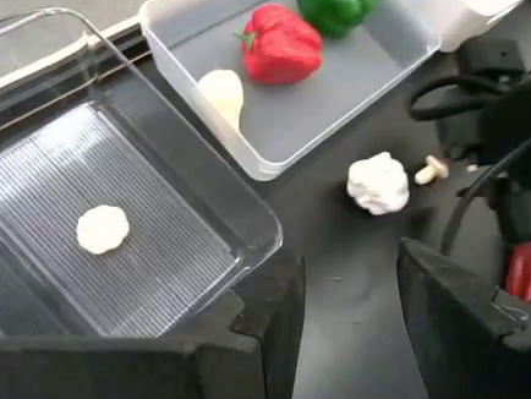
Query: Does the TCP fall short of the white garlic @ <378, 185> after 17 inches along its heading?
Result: No
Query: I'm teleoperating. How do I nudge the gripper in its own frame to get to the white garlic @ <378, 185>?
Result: Right: 4.7 centimeters, down: 7.1 centimeters, forward: 25.4 centimeters
